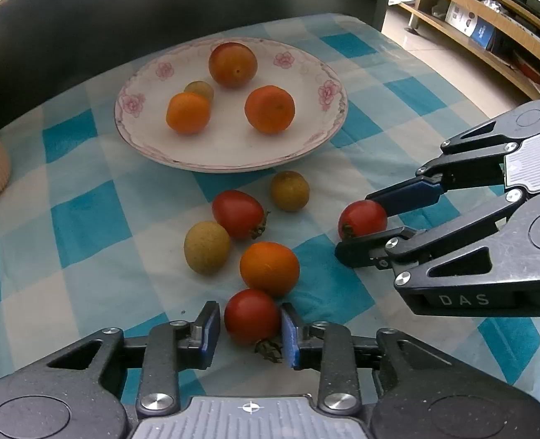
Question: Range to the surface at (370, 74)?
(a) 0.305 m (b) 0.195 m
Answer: a

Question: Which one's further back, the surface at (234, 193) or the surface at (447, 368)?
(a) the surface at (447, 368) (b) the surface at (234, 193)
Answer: b

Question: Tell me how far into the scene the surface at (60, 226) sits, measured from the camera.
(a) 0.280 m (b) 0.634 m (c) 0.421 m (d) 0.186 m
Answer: d

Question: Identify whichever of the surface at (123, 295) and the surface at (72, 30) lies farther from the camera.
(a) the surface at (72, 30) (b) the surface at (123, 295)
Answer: a

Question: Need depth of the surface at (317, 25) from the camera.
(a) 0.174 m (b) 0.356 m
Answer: b

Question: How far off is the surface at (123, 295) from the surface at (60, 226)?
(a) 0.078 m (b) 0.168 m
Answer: a

